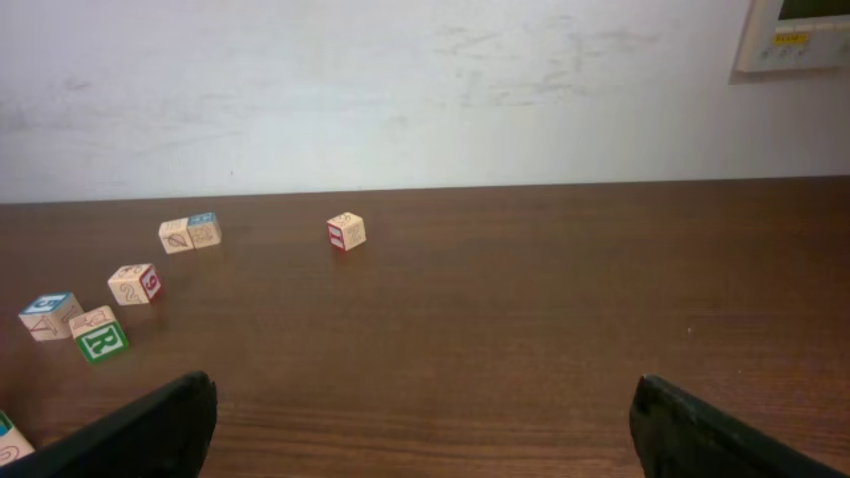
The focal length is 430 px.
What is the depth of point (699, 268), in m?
0.421
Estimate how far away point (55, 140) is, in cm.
65.0
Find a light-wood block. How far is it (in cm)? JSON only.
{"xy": [55, 307], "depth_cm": 38.2}
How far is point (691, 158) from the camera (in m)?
0.595
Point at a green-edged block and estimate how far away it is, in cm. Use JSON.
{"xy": [101, 343], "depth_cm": 35.9}
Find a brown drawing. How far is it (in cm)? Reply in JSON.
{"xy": [125, 287], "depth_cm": 41.8}
